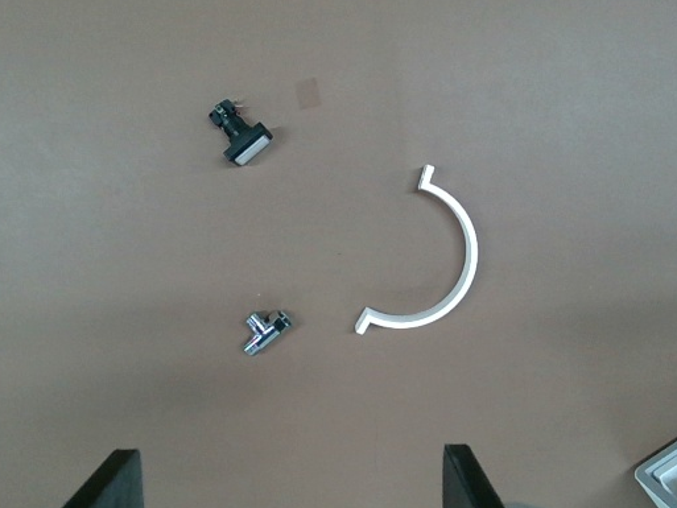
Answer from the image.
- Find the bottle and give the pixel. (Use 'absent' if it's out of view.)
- absent
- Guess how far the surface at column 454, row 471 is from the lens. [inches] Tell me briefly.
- The camera is 5.3 in from the surface at column 454, row 471.
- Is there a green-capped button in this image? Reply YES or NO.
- NO
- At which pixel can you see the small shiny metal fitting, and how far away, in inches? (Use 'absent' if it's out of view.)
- column 263, row 331, 22.1 in
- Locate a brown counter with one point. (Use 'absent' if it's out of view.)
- column 60, row 49
